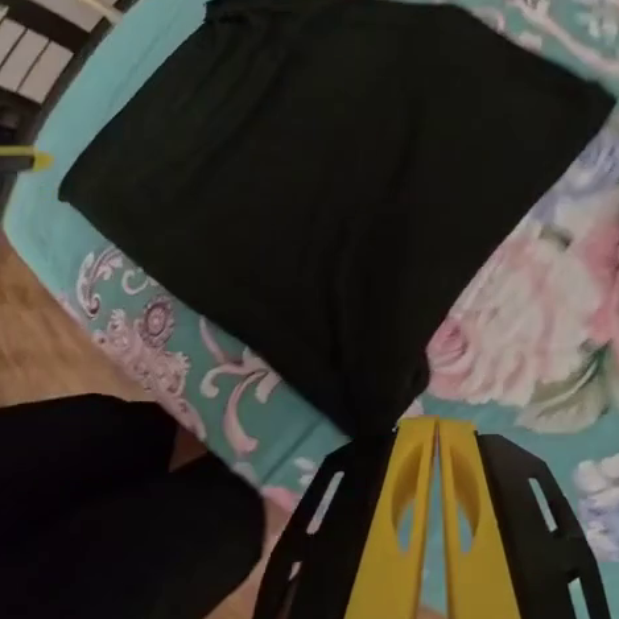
[INFO] measured depth of point (492,618): 43 mm.
[INFO] greater camera distance (point (595,261), point (221,148)): Point (221,148).
[INFO] point (218,155) depth: 392 mm.
[INFO] estimated 3D distance, point (218,155) to point (595,261): 368 mm.
[INFO] viewer distance to point (185,338): 366 mm.
